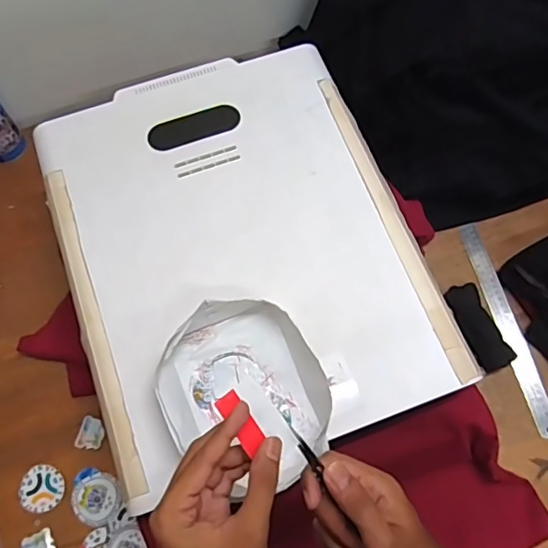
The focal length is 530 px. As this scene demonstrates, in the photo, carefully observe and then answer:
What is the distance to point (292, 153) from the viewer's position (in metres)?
0.680

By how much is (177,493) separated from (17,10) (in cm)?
72.9

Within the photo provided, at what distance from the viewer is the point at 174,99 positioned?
2.347ft

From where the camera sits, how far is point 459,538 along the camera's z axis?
0.661m

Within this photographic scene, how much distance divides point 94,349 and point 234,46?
1.919ft

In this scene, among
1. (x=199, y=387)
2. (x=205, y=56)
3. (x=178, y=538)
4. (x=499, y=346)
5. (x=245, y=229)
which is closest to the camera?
(x=178, y=538)

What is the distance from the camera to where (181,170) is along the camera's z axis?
67.5cm

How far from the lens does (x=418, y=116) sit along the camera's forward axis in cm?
70.2

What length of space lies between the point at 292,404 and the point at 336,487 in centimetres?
18.9

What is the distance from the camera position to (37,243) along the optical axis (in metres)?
0.845

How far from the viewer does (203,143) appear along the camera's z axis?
690mm

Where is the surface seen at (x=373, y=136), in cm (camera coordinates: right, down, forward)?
(14.6, -20.1, 77.8)

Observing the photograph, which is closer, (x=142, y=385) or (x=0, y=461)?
(x=142, y=385)

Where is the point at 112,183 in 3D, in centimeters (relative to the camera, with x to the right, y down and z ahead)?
(-20.3, -11.3, 66.8)

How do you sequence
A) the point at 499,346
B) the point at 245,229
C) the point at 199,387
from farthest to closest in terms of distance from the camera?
the point at 499,346, the point at 245,229, the point at 199,387

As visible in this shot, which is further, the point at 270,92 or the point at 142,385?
the point at 270,92

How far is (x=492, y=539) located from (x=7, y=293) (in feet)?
2.443

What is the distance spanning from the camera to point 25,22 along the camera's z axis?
2.556 feet

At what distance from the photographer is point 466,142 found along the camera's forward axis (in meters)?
0.697

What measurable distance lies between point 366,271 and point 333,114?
0.221 meters

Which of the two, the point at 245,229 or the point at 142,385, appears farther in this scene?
the point at 245,229

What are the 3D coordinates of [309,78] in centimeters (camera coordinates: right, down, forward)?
(4.8, -26.5, 72.4)

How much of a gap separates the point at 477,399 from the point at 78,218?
53.9 cm
